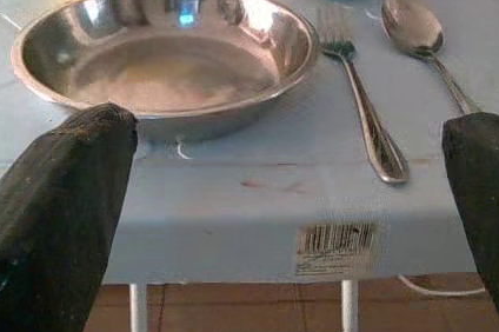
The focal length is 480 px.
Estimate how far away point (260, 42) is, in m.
0.30
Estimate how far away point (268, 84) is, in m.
0.27
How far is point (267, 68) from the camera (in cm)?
27.9
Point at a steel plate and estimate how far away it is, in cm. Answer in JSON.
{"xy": [167, 61], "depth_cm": 29.0}
